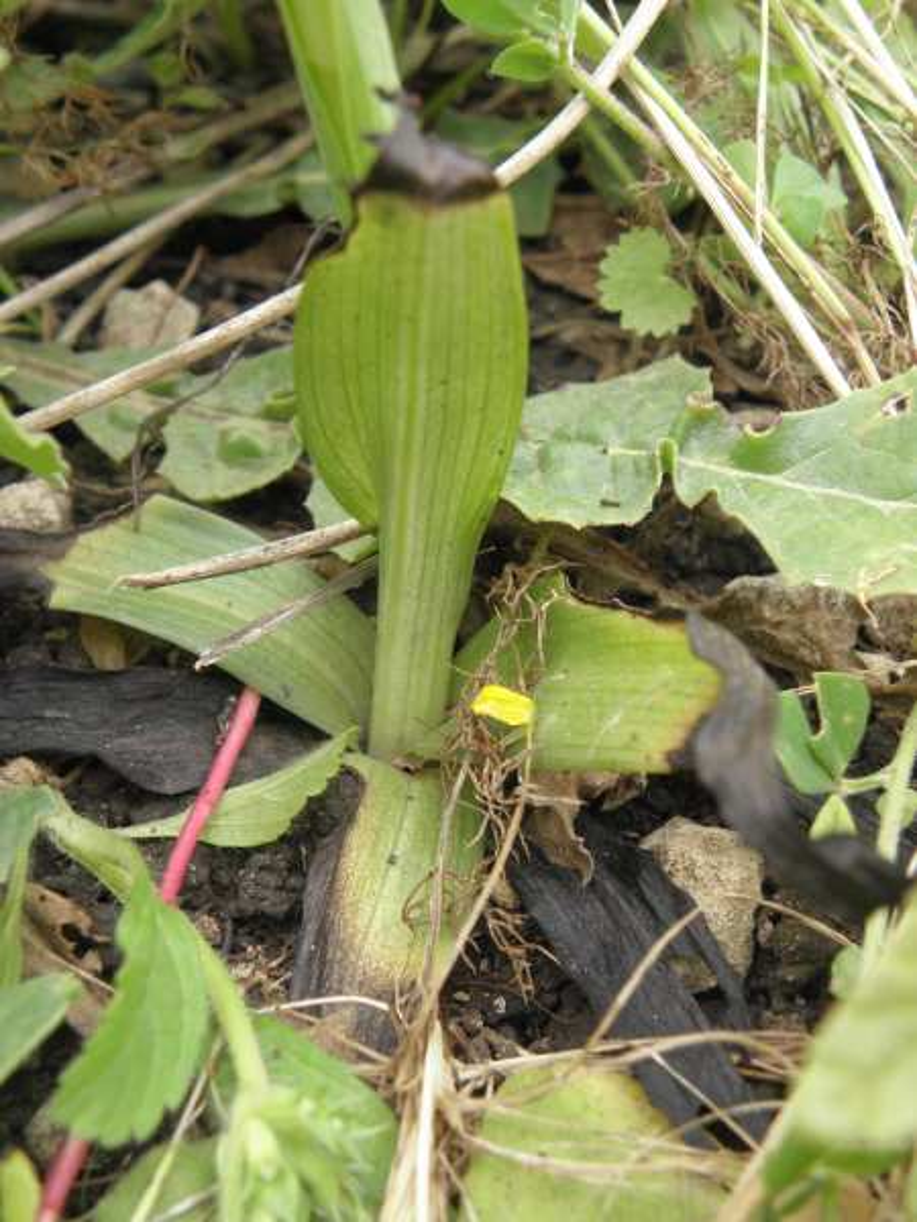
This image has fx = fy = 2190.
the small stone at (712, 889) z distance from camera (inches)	11
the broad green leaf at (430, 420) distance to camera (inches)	10
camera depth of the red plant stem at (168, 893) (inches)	10
